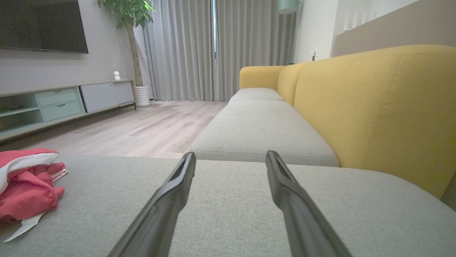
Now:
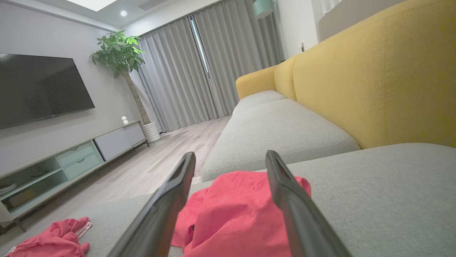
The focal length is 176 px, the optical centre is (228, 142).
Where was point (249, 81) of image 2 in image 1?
[253, 74]
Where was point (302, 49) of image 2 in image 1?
[312, 58]
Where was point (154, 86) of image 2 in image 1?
[156, 49]
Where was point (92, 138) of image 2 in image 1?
[78, 85]
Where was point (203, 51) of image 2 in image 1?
[216, 29]
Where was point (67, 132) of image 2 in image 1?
[53, 72]
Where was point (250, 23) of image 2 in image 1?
[271, 15]
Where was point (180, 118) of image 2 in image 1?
[174, 90]
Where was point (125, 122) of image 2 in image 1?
[117, 78]
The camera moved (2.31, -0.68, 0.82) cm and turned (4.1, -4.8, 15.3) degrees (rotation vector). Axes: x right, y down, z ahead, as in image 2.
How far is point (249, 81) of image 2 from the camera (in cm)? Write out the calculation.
In image 1: (253, 74)
Lens distortion: small
Corrected for the turn = (253, 74) rotated by (-4.1, 4.8, -15.3) degrees = (250, 81)
Shift in x = 250 - 249 = 1 px, too small to triangulate
Depth by eye ≈ 267.8 cm
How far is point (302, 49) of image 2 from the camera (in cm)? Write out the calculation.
In image 1: (312, 58)
Lens distortion: small
Corrected for the turn = (312, 58) rotated by (-4.1, 4.8, -15.3) degrees = (303, 49)
Shift in x = 303 - 302 = 1 px, too small to triangulate
Depth by eye ≈ 200.5 cm
